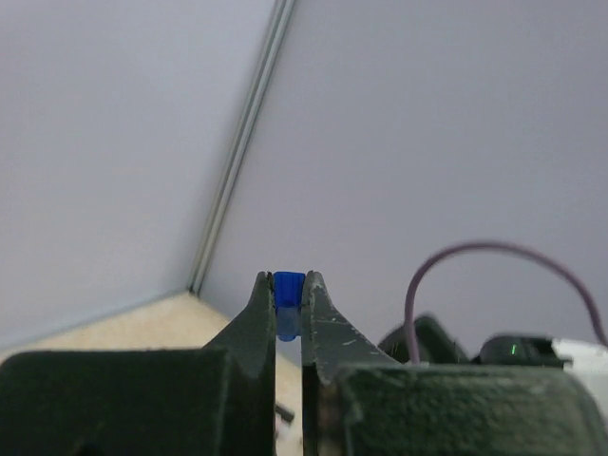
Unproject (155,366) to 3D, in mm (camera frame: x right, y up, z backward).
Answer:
(-12, -12, -34)

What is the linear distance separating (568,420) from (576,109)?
30.08 inches

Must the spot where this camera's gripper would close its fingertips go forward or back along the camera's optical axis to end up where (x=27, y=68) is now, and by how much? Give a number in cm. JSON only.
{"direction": "forward", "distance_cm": 33.0}

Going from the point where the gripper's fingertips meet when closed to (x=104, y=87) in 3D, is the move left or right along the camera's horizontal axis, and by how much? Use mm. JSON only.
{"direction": "left", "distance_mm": 283}

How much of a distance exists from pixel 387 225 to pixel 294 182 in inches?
8.45

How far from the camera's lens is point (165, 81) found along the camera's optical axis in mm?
672

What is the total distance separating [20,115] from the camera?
49.6 centimetres

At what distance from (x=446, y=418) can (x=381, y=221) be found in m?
0.78

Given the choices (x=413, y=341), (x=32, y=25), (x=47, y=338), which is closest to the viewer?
(x=413, y=341)

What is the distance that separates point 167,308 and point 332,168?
17.65 inches

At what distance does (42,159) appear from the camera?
54.4 cm

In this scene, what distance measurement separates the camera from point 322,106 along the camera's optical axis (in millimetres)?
828

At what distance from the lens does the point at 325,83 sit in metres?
0.82

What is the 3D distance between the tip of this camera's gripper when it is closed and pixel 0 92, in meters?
0.51

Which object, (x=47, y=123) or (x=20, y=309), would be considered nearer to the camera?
(x=47, y=123)

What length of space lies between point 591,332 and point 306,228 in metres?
0.53

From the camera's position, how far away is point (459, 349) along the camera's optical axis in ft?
1.36

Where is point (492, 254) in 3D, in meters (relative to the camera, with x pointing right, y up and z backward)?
(0.327, -0.045, -0.720)

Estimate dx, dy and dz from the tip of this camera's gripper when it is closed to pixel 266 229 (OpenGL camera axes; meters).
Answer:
(-0.080, 0.016, -0.762)

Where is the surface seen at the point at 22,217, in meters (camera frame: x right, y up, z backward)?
(-0.390, 0.015, -0.554)

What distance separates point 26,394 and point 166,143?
75.4cm

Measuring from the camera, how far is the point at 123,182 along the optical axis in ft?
2.25

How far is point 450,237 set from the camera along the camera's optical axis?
2.452ft

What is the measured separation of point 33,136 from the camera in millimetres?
522

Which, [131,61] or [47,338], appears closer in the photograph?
[131,61]

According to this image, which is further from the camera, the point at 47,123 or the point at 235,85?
the point at 235,85

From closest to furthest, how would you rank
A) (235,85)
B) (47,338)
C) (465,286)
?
(47,338)
(465,286)
(235,85)
